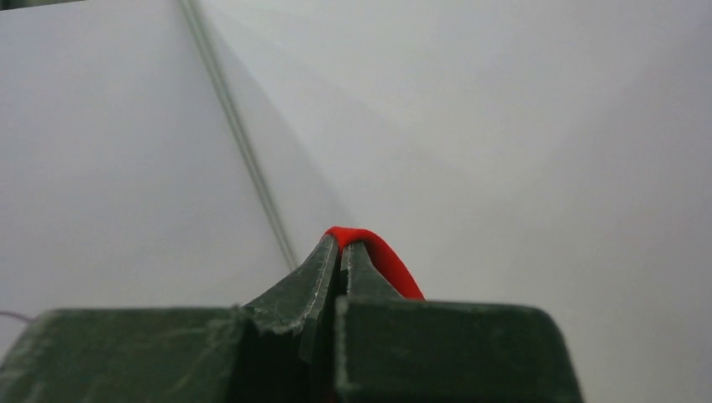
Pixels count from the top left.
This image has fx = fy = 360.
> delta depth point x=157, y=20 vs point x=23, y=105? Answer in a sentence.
Point x=157, y=20 is 14 centimetres farther back.
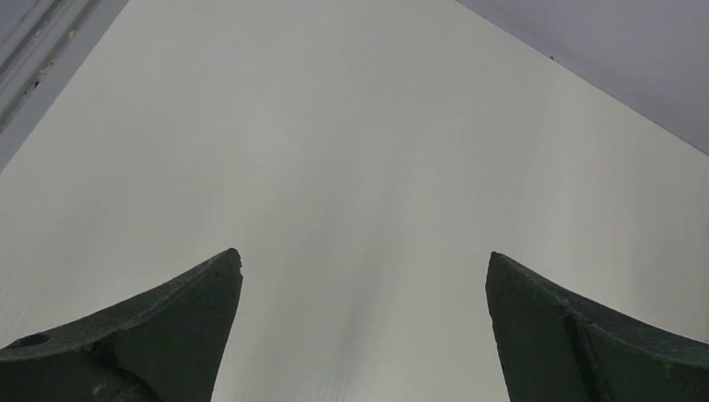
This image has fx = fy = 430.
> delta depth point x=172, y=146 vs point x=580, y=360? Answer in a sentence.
Point x=172, y=146 is 30 centimetres farther back.
